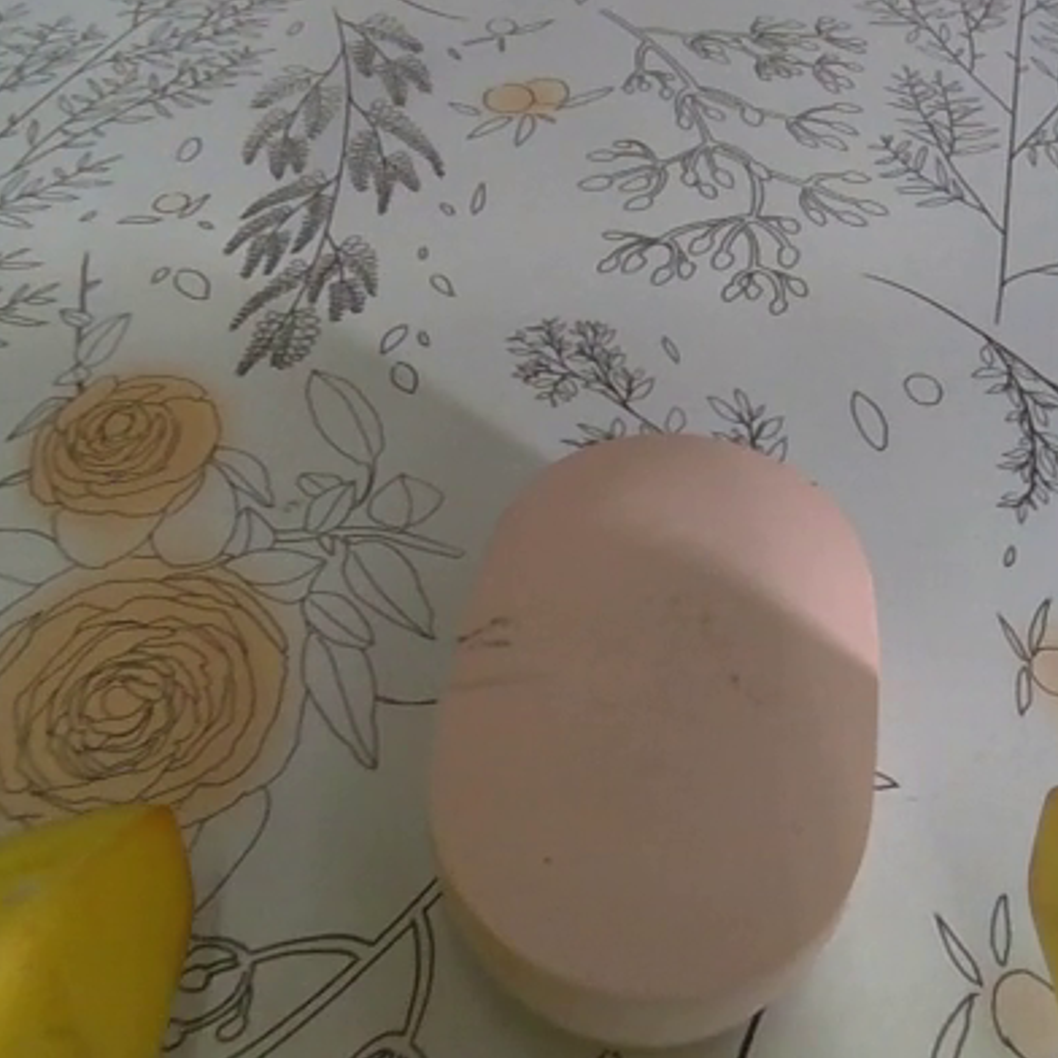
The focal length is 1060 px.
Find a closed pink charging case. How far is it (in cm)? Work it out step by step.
Location: (657, 721)
Endpoints: (625, 1046), (686, 436)
Apparent span = sqrt((686 - 625)^2 + (1046 - 436)^2) = 613 px
True span ≈ 5.9 cm
Distance from the camera = focal length * true span / apparent span = 1060 * 5.9 / 613 = 10.2 cm
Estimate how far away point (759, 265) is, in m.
0.175
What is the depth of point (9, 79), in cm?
21.0
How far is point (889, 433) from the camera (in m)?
0.151
